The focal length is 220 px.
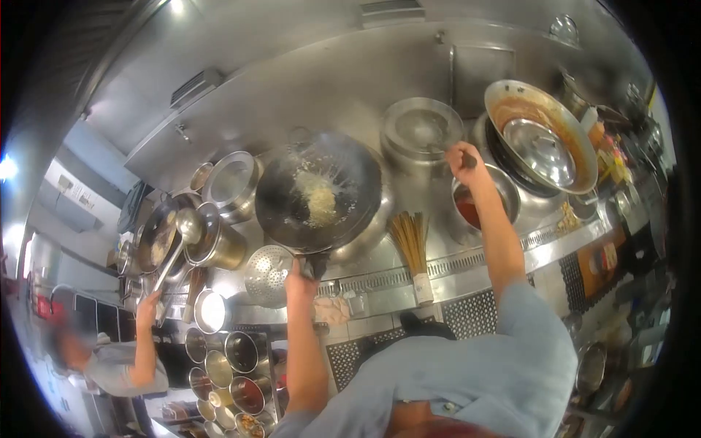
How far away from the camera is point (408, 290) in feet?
2.19

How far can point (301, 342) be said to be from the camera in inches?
16.99

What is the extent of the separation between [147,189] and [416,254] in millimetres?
2085

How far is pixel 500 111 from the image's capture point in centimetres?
62.5

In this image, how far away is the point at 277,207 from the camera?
78.1 centimetres

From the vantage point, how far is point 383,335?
4.156 ft

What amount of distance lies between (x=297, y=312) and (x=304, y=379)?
0.530 feet

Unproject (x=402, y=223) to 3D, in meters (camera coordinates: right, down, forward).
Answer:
(0.204, 0.007, 0.719)

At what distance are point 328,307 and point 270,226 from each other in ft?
1.07

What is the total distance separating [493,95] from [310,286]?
2.992ft

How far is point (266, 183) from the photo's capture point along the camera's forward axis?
0.80 meters

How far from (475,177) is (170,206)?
1328 millimetres

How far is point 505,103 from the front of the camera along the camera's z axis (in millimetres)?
622

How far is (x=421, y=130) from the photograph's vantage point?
2.490ft

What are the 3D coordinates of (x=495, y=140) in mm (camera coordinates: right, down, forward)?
(608, -316, 679)

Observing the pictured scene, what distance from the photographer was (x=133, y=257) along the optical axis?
94.3 centimetres

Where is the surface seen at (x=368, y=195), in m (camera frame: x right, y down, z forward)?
(0.089, -0.080, 0.702)

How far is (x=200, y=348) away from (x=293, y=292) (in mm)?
674
